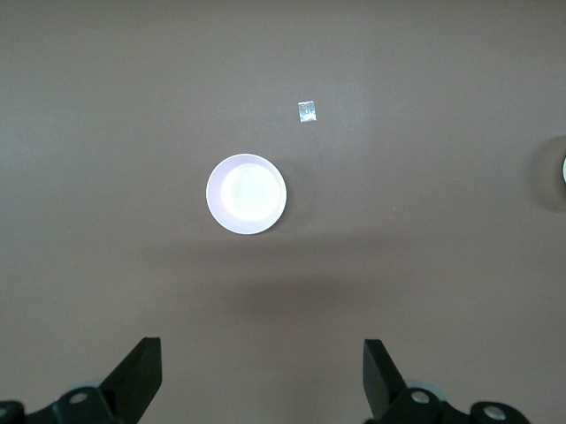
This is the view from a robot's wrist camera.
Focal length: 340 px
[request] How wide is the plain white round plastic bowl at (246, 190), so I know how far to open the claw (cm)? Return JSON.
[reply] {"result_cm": 12.3}
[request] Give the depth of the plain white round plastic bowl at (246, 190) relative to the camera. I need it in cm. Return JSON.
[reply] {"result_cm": 54.7}
